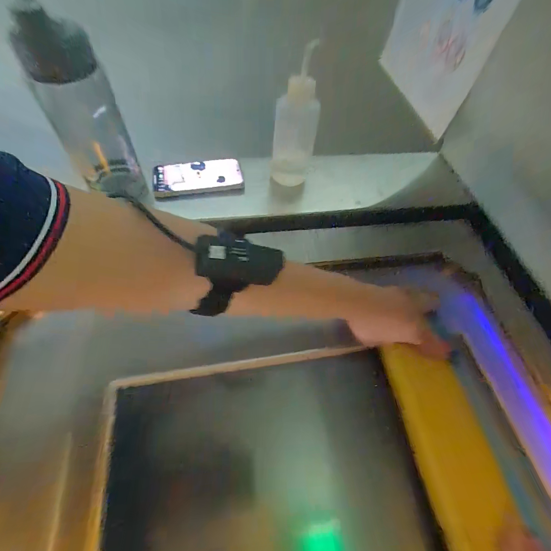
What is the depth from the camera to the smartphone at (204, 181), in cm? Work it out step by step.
Edge pixels: (152, 183), (242, 173)
True size across the view ≈ 16.7 cm
Size in the image = √((242 − 152)² + (183 − 173)²) = 91 px
Focal length ≈ 290 px
Distance from the camera = focal length × true size / size in the image = 290 × 16.7 / 91 = 53.2 cm
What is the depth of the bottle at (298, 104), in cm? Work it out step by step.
Edge pixels: (307, 43), (294, 187)
True size across the view ≈ 24.3 cm
Size in the image = √((307 − 294)² + (187 − 43)²) = 145 px
Distance from the camera = focal length × true size / size in the image = 290 × 24.3 / 145 = 48.6 cm
